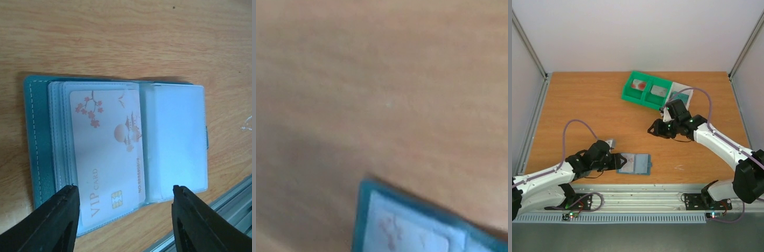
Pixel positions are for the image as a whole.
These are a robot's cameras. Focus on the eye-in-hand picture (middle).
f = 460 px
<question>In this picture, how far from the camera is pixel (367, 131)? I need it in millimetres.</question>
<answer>298 mm.</answer>
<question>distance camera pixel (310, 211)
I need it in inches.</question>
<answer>13.7 in.</answer>
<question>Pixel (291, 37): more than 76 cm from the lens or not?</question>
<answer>No.</answer>
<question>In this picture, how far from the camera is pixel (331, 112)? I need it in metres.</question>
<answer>0.321 m.</answer>
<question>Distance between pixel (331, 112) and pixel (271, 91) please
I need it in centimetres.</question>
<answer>7.1 cm.</answer>
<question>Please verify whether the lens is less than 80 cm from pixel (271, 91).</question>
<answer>Yes.</answer>
